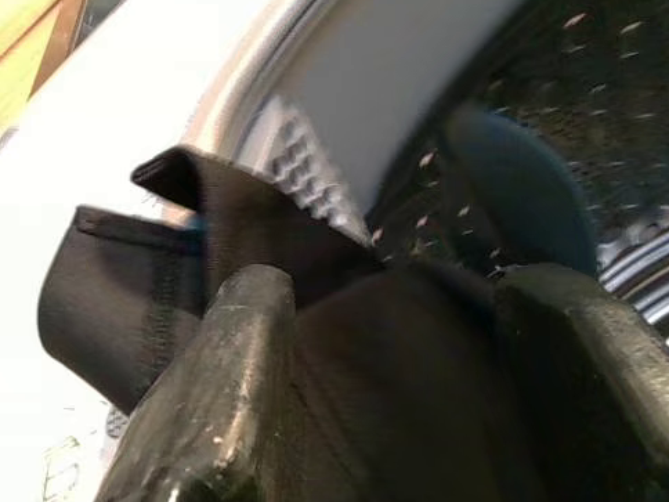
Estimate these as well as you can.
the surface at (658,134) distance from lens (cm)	43.0
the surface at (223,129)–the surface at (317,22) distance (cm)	5.3
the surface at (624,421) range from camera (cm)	6.2
